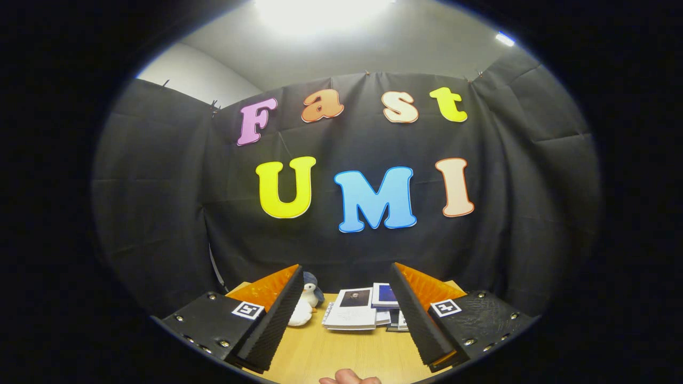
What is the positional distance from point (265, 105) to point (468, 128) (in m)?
1.247

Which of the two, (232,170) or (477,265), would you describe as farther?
(232,170)

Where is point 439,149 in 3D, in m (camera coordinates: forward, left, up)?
(0.734, -0.450, 0.277)

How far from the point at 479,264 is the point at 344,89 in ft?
4.386

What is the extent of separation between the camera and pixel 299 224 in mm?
820

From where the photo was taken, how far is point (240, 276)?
875 mm

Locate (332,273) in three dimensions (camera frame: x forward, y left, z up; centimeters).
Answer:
(78.6, 7.3, -41.9)

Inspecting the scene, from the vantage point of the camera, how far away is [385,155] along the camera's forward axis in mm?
774

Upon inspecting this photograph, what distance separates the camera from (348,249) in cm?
78.0

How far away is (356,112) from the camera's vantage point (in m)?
0.810

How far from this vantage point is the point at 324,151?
0.819m

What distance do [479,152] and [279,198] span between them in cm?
108.1

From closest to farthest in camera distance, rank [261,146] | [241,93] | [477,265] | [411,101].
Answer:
[477,265], [411,101], [261,146], [241,93]

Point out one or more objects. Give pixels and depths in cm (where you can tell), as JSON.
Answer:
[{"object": "toy penguin", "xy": [306, 307], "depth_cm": 50.7}, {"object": "desk", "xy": [341, 351]}]

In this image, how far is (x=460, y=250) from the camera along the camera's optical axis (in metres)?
0.700

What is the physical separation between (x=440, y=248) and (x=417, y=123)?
28.14 inches

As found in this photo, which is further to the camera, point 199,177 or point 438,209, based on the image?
point 199,177

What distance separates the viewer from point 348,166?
0.796 m
